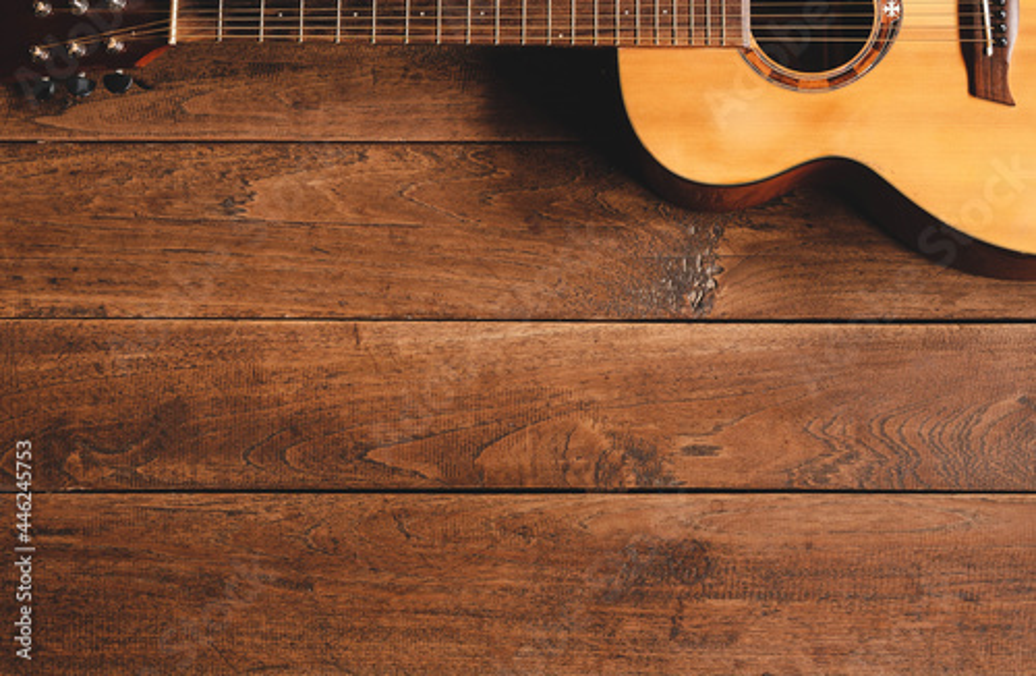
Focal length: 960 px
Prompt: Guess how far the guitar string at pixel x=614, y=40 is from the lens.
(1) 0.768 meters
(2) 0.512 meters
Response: 1

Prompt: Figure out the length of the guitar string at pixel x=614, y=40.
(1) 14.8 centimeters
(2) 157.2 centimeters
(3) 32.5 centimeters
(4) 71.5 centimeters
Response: 4

